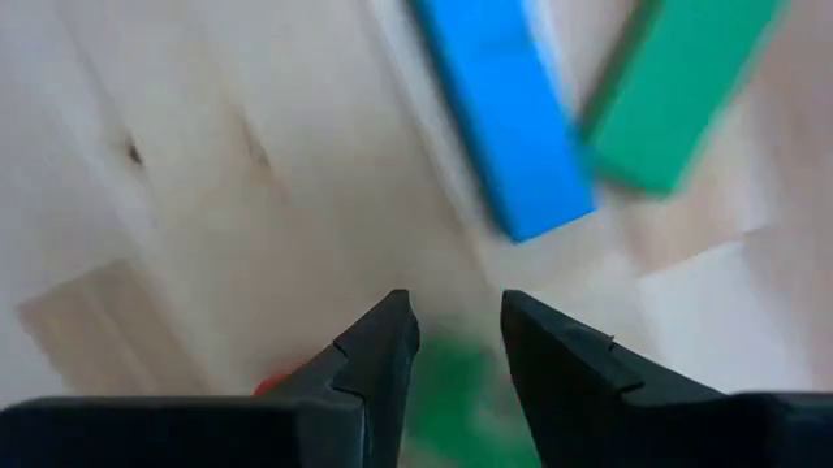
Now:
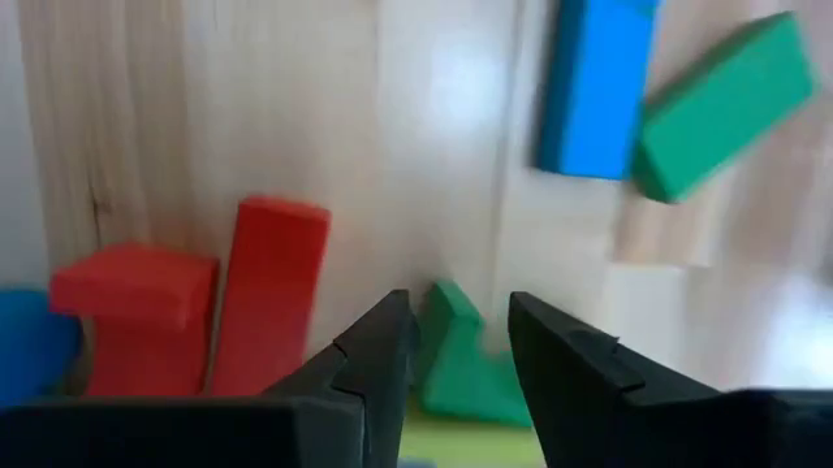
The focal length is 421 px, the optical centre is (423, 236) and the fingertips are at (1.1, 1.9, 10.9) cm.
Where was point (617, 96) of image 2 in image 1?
[536, 126]
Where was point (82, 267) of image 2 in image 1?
out of view
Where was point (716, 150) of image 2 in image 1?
[694, 120]
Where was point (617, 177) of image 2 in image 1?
[593, 206]
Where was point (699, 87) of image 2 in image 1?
[635, 63]
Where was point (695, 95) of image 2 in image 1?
[635, 73]
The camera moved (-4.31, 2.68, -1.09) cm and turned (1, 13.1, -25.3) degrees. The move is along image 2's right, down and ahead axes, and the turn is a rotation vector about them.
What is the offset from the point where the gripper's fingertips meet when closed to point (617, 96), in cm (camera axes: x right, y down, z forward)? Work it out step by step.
In image 1: (536, 126)
Lens distortion: small
With the camera's turn undone = (536, 126) rotated by (-1, -13.1, 25.3) degrees = (472, 174)
Disparity in x = 472 - 617 = -145 px
Pixels from centre = 472 - 423 = 49 px
Depth = (focal length * move right - pixels from centre * move ahead) / disparity = (421 * (-4.31) - 49 * (-1.09)) / (-145) = (-1814.51 - (-53.41)) / (-145) = -1761.1 / (-145) = 12.1 cm
Right of the camera = (x - centre x) * depth / focal length = (617 - 423) * 12.1 / 421 = 5.6 cm
Down from the camera = (y - centre y) * depth / focal length = (96 - 236) * 12.1 / 421 = -4.0 cm
Offset = (right, down, depth) - fingertips = (5.6, -4.0, 12.1) - (1.1, 1.9, 10.9) = (4.5, -5.9, 1.2) cm
If I closed now, would that point be between the fingertips? no
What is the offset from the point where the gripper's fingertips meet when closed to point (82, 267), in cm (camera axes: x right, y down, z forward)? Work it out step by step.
In image 1: out of view, so can't triangulate
Estimated depth: about 10.2 cm
Right of the camera = (x - centre x) * depth / focal length = (82 - 423) * 10.2 / 421 = -8.3 cm
Down from the camera = (y - centre y) * depth / focal length = (267 - 236) * 10.2 / 421 = 0.8 cm
Offset = (right, down, depth) - fingertips = (-8.3, 0.8, 10.2) - (1.1, 1.9, 10.9) = (-9.4, -1.1, -0.7) cm
If I closed now, would that point be between the fingertips? no
